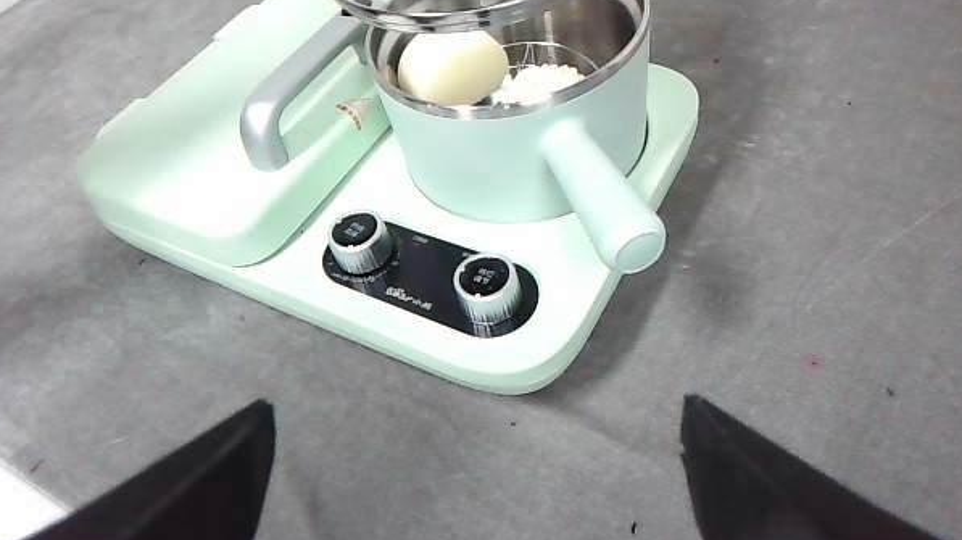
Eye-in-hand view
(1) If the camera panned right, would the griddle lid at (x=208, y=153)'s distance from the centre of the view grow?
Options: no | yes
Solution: yes
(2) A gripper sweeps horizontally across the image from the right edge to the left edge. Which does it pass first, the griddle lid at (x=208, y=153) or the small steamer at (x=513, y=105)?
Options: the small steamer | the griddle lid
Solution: the small steamer
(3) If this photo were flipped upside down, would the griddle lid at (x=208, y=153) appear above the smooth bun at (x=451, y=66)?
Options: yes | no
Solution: yes
